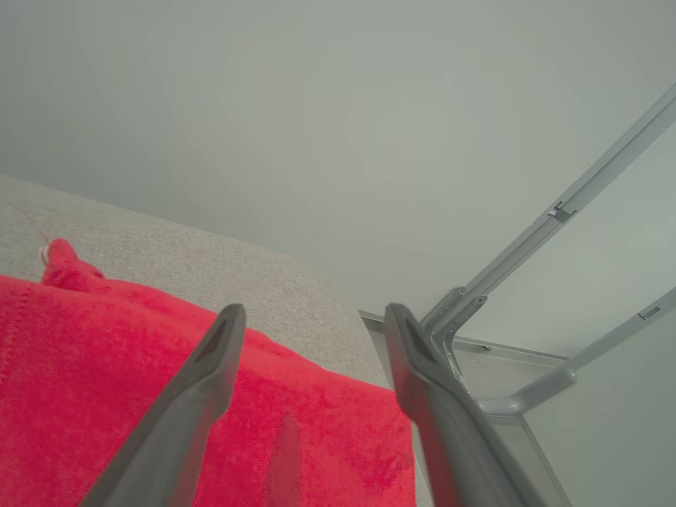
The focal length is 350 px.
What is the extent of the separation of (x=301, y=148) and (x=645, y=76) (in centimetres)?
59.4

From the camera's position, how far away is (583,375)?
73.5 centimetres

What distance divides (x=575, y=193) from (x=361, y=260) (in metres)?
0.45

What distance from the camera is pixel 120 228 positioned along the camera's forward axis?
0.864ft

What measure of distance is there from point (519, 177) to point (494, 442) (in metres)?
0.74

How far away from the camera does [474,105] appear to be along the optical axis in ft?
1.97

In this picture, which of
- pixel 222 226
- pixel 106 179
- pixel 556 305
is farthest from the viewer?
pixel 556 305

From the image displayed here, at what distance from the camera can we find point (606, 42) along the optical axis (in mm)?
579

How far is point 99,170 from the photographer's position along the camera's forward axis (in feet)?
1.71

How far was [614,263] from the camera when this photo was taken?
929mm

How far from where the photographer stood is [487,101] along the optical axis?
0.60 meters

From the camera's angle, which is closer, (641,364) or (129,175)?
(129,175)

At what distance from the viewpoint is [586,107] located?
644 mm

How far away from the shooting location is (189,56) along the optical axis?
463 mm

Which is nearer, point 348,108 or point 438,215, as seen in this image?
point 348,108

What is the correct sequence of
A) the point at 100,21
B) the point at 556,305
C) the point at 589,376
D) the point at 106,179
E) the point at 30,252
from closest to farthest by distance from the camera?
the point at 30,252, the point at 100,21, the point at 106,179, the point at 589,376, the point at 556,305

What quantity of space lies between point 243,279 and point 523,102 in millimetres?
571

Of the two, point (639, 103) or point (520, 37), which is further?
point (639, 103)

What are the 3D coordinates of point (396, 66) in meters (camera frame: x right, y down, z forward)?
(0.084, -0.272, 0.536)

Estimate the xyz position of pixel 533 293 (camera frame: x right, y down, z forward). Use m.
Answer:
(0.509, 0.108, 0.948)

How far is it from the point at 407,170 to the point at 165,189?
420 mm

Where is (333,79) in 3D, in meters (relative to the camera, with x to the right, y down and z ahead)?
(-0.009, -0.252, 0.525)

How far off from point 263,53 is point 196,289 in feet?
1.23
